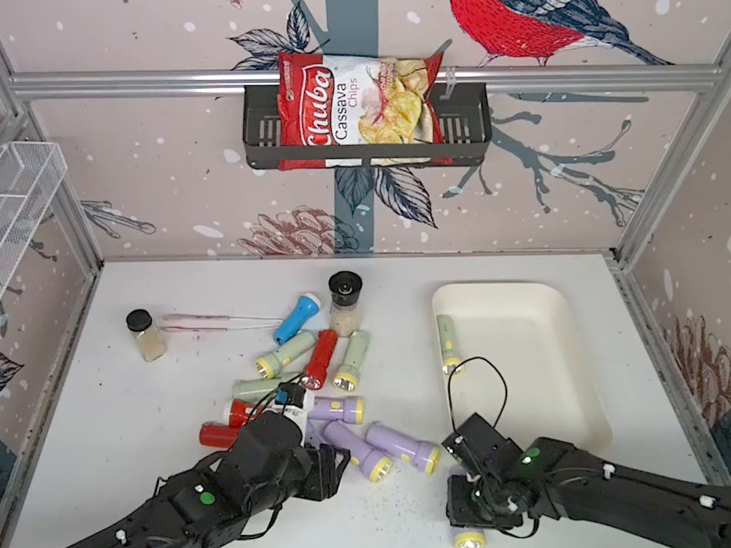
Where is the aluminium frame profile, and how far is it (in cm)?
(461, 82), 95.8 cm
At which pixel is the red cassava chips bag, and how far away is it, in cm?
(323, 99), 88.6 cm
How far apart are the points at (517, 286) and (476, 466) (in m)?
0.494
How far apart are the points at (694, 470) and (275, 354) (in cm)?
73.7
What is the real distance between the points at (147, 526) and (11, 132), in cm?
75.0
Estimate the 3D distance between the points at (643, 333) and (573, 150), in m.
0.393
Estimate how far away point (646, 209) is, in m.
1.163
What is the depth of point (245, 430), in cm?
60.4
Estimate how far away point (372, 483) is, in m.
0.894
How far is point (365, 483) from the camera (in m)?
0.898
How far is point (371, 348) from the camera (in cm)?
106.7
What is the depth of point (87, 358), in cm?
107.6
